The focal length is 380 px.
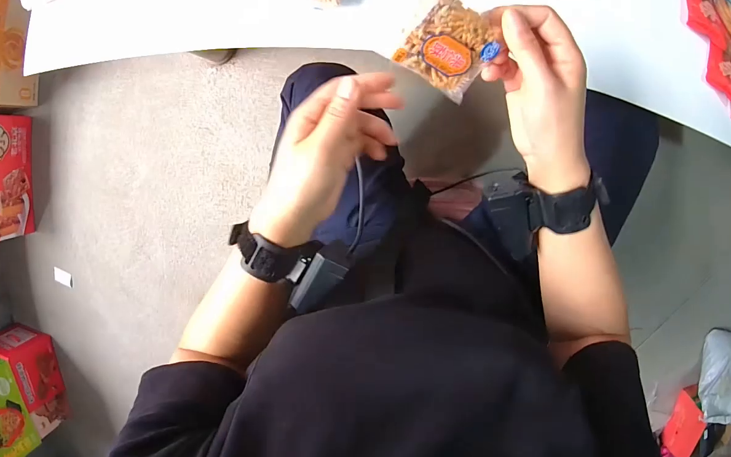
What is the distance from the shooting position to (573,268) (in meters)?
0.288

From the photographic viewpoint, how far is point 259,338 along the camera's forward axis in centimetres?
32.1

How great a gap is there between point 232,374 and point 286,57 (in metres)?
0.785

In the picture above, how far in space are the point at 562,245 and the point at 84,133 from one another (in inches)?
48.02

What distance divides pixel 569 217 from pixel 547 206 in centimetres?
2.1

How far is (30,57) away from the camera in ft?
1.362

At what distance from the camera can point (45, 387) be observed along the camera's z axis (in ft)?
3.304

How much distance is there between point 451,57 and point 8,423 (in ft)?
5.335

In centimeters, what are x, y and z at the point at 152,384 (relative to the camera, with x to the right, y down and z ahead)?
(-16.6, 13.0, 25.3)

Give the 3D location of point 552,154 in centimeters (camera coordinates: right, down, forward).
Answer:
(14.0, -5.1, 25.1)

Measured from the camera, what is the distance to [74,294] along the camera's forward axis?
3.283 feet

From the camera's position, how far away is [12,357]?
85.8 centimetres

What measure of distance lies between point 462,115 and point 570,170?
0.637 m

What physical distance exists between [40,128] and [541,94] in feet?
4.598

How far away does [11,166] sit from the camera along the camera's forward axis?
0.830m

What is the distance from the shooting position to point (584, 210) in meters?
0.261

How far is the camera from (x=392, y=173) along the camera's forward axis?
53.9 centimetres

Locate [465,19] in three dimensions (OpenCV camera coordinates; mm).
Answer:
(74, -138, 223)
